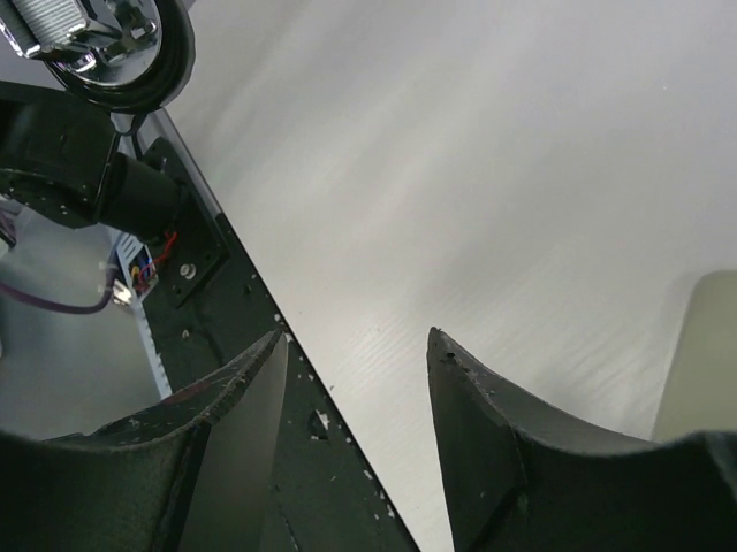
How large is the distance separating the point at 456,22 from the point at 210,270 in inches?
10.27

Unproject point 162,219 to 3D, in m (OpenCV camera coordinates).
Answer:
(-0.180, -0.053, 0.394)

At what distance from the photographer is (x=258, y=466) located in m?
0.109

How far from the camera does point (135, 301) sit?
42.3cm

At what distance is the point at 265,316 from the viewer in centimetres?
32.8

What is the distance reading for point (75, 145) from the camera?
315 mm

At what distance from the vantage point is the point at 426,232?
0.275m

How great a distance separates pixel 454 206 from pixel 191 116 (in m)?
0.329

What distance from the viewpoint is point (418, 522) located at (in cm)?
23.1

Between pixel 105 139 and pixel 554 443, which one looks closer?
pixel 554 443

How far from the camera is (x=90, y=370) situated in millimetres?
429

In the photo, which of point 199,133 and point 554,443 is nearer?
point 554,443

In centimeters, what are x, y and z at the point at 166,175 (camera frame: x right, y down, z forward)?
(-19.6, -10.1, 43.5)

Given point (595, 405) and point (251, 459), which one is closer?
point (251, 459)

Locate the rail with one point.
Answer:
(248,335)

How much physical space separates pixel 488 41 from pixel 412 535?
0.296m

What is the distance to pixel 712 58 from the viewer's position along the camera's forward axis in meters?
0.216

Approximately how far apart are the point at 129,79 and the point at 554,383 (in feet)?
0.950
